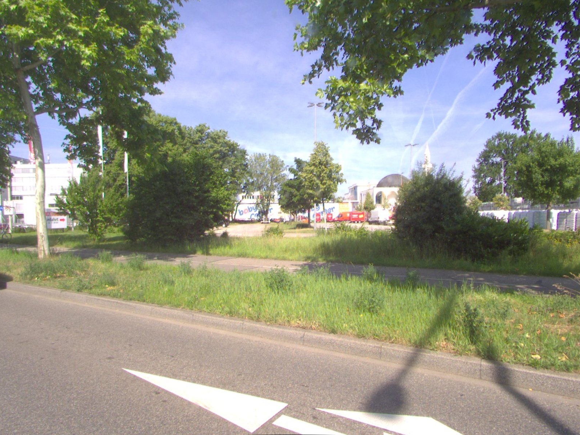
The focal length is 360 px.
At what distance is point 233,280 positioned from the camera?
775cm

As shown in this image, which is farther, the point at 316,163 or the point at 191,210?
the point at 316,163

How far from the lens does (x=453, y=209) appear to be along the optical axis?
12.8m

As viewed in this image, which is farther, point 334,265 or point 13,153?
point 13,153

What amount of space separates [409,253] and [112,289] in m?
9.72

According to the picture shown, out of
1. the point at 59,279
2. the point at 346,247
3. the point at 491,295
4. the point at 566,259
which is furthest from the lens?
the point at 346,247

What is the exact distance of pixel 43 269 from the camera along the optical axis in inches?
398

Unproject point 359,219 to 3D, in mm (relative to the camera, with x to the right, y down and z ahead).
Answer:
(15199, 472, 78766)

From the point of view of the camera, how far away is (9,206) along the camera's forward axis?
42.2 meters

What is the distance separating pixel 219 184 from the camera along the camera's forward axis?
71.6 ft

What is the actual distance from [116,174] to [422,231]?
186ft

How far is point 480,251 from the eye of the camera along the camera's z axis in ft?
37.9

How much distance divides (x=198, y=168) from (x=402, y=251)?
11.3 meters

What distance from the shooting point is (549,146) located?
28.1 metres

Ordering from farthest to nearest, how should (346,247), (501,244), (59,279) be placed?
(346,247)
(501,244)
(59,279)

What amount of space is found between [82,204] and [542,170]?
33788mm

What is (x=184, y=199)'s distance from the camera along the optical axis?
18544mm

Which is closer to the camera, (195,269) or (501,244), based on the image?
(195,269)

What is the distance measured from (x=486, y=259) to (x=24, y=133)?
26.6 metres

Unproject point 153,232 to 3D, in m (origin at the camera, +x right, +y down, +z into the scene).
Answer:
(-7.12, 0.75, 18.45)

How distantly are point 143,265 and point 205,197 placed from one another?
818 cm

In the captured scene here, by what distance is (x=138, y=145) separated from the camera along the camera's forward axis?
1467 cm

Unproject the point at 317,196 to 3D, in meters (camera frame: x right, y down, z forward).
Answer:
(1.73, -1.31, 23.07)
